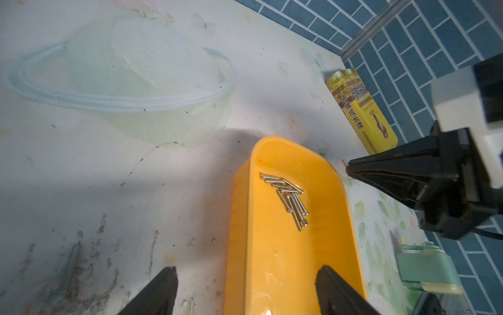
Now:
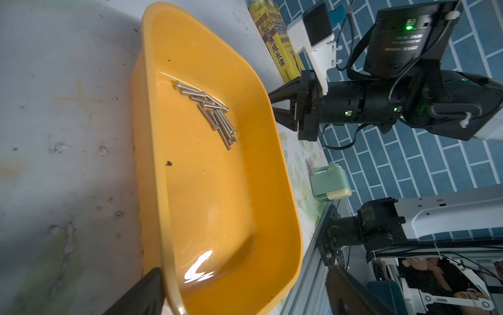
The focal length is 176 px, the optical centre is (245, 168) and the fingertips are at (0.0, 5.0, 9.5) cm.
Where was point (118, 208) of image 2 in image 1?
[218, 288]
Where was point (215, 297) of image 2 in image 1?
out of view
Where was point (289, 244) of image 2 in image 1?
out of view
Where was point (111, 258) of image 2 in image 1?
out of view
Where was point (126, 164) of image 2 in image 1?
[225, 251]
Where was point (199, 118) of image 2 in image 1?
[277, 202]
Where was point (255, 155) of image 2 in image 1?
[325, 240]
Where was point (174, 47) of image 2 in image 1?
[266, 154]
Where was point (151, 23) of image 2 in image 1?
[258, 149]
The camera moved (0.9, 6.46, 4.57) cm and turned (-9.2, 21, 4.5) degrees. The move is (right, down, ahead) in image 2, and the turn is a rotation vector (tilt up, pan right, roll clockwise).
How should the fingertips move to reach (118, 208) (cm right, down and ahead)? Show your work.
In image 1: (218, 288)
Lens distortion: small, but non-square pixels can throw off triangulation
Estimated depth ≈ 13.5 cm
Right of the camera ≈ -9.8 cm
Down from the camera ≈ 2.9 cm
Offset = (right, down, depth) − fingertips = (-9.8, 2.9, 13.5) − (0.0, 5.0, 9.5) = (-9.8, -2.1, 4.0) cm
Between the fingers? no
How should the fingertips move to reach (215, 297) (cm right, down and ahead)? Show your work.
In image 1: out of view, so can't triangulate
Estimated depth ≈ 16.2 cm
Right of the camera ≈ -2.8 cm
Down from the camera ≈ 11.0 cm
Offset = (right, down, depth) − fingertips = (-2.8, 11.0, 16.2) − (0.0, 5.0, 9.5) = (-2.8, 6.0, 6.7) cm
Between the fingers? no
